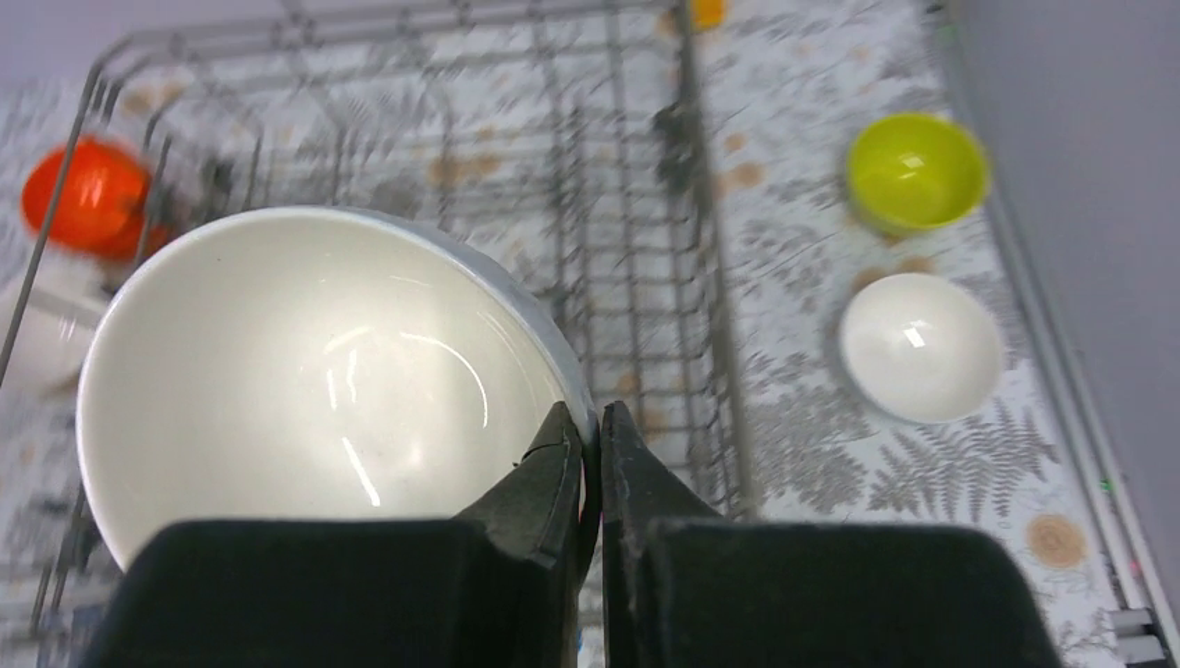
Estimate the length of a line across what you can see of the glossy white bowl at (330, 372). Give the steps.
True size ≈ 10.8 cm
Opposite edges: (80, 405), (558, 331)
Size in the image = √((558 − 80)² + (405 − 331)²) = 484 px
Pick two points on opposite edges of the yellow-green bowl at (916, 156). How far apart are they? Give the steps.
True size ≈ 10.4 cm
Opposite edges: (904, 114), (929, 228)
Size in the image = √((929 − 904)² + (228 − 114)²) = 117 px
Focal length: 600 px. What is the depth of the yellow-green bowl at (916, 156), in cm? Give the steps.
Depth = focal length × true size / size in the image = 600 × 10.4 / 117 = 53.3 cm
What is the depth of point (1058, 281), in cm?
54.2
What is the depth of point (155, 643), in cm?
3.0
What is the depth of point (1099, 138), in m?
0.49
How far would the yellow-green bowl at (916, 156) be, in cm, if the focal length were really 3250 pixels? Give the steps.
Depth = focal length × true size / size in the image = 3250 × 10.4 / 117 = 288.9 cm
